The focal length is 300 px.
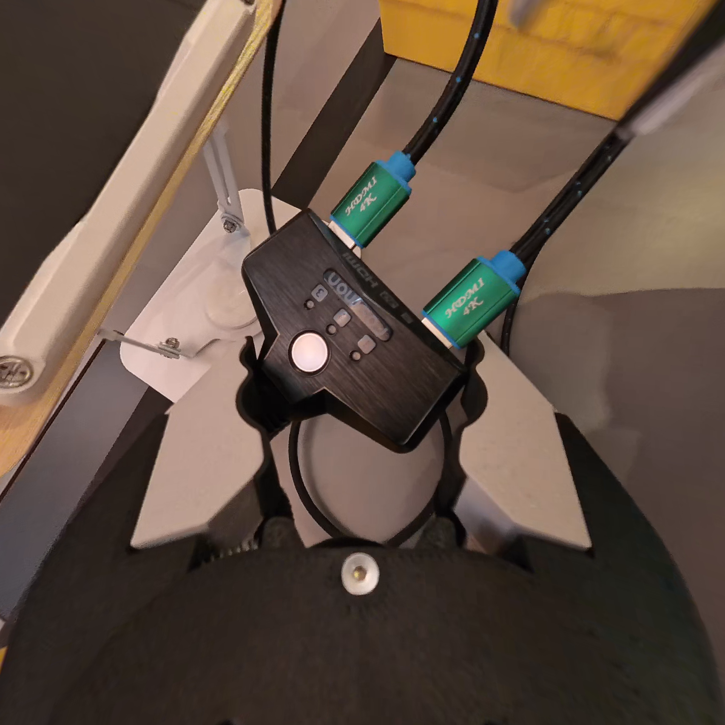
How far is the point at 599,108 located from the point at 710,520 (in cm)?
37.7

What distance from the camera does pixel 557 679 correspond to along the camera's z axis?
0.039m

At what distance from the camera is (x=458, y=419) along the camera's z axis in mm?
260

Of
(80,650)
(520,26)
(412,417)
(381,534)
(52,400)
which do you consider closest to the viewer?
(80,650)

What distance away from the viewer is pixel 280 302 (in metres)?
0.115

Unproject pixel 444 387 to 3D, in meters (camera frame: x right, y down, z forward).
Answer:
(0.028, 0.008, 0.103)

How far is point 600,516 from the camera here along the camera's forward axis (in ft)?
0.200

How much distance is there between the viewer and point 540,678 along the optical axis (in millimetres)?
39

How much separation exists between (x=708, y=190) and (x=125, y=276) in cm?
46.6

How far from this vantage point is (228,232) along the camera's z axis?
0.301 metres

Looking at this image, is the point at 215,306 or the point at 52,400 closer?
the point at 52,400

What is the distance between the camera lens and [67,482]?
280 mm

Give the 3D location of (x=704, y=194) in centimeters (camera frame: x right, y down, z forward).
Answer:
(31.6, -15.5, 28.1)

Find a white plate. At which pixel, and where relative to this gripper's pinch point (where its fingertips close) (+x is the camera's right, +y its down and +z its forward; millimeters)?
(178, 306), offset (-184, -40, 152)

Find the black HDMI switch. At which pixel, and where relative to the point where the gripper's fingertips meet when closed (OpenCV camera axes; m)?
(353, 353), offset (-0.003, 0.012, -0.043)

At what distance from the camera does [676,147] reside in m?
0.293

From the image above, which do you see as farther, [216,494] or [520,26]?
[520,26]

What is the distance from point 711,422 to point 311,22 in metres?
0.593

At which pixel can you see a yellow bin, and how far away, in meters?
(549, 51), 0.277 meters

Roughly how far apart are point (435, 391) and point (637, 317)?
0.892ft
